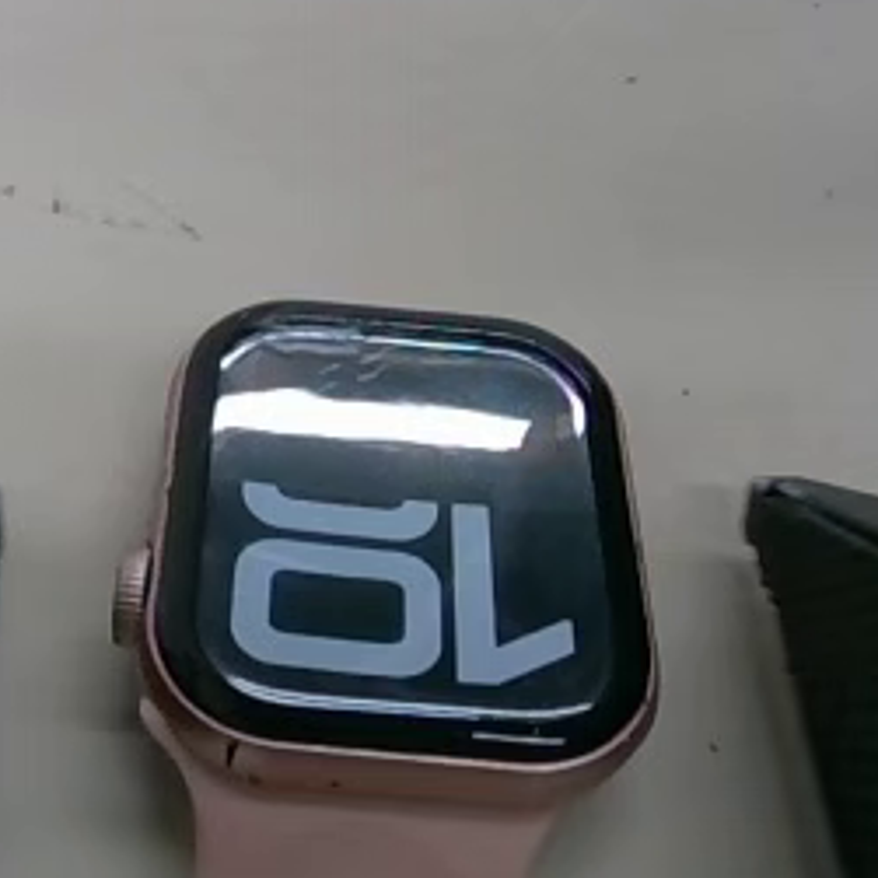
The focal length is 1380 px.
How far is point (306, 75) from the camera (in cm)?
14.4
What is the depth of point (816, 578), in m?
0.09
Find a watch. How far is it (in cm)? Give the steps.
Location: (383, 606)
Edges: (180, 767), (613, 767)
Size in the image = 613 - 180 = 433 px
Physical size: about 3.0 cm
Distance from the camera = focal length * physical size / size in the image = 1380 * 3.0 / 433 = 9.6 cm
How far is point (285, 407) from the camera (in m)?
0.10
